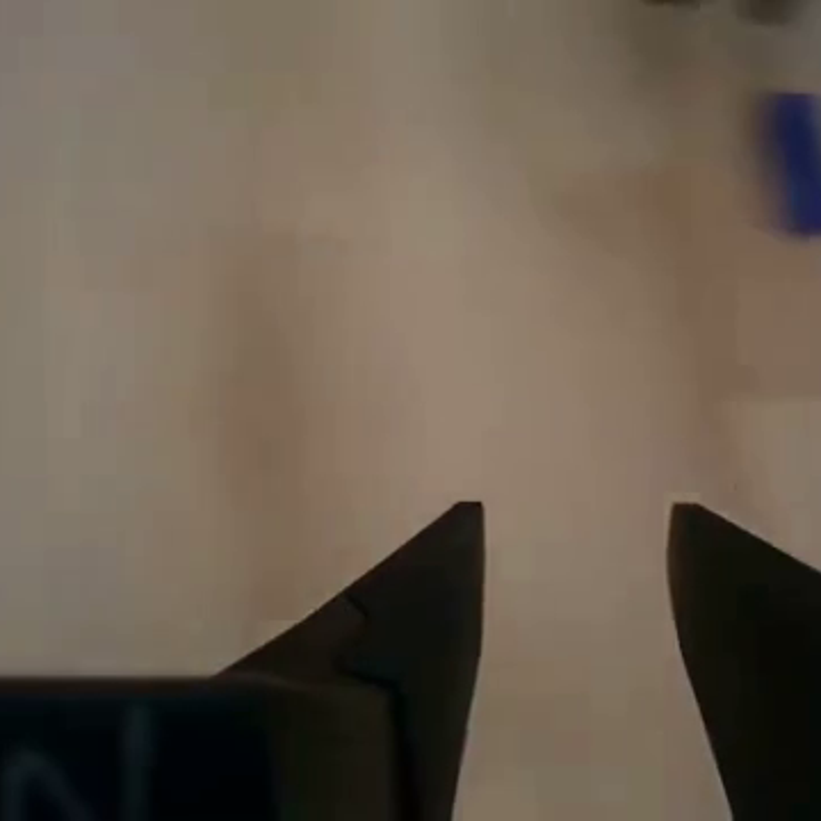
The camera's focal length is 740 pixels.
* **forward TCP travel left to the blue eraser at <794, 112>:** 6.6 in.
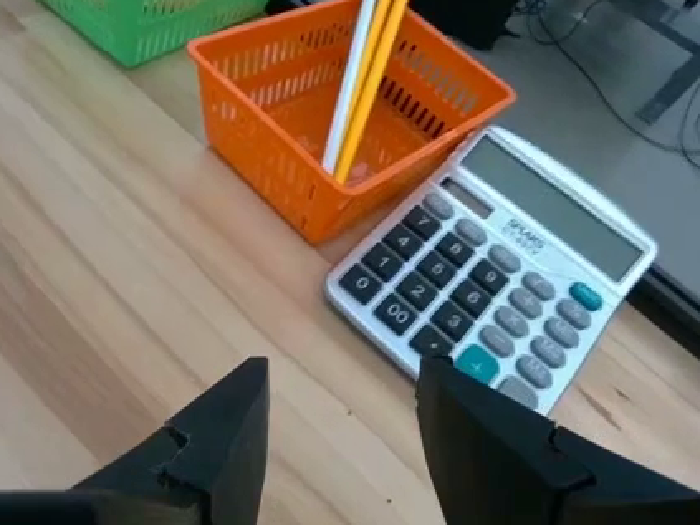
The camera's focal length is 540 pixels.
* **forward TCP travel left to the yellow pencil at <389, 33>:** 9.7 in.
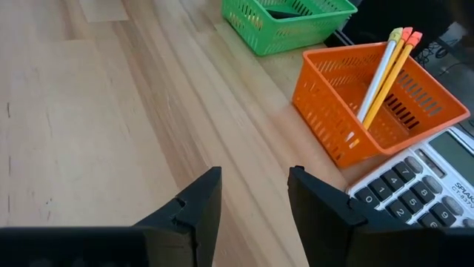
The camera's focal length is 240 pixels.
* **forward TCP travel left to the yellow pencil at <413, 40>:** 7.6 in.
